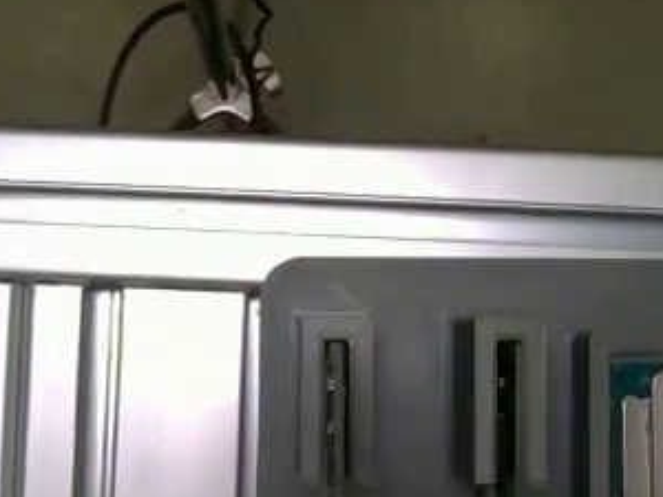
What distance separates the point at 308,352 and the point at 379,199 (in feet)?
0.15

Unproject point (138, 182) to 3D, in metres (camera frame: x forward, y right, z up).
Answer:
(0.214, -0.048, 0.016)

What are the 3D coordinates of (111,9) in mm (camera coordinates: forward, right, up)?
(1102, -276, 297)

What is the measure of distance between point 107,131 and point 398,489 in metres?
0.11

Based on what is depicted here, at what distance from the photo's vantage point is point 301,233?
8.60 inches

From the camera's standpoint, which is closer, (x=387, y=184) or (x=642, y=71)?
(x=387, y=184)

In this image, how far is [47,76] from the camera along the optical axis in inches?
42.71

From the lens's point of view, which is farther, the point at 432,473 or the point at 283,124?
the point at 283,124

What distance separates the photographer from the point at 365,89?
110.9 centimetres

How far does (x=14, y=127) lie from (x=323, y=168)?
0.08 metres

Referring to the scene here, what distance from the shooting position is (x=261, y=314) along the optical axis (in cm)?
20.9

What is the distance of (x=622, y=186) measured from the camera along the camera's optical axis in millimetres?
223

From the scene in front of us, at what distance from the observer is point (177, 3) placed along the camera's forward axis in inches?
43.64

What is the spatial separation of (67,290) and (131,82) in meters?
0.92

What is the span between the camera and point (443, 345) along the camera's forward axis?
20.6 cm

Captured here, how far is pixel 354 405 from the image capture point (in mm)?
192

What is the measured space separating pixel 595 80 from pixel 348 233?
0.99 metres

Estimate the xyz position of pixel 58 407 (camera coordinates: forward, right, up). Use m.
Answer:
(0.204, -0.066, -0.039)

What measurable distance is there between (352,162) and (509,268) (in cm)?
4.6

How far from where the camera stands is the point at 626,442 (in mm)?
196

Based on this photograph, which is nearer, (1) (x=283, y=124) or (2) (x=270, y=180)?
(2) (x=270, y=180)
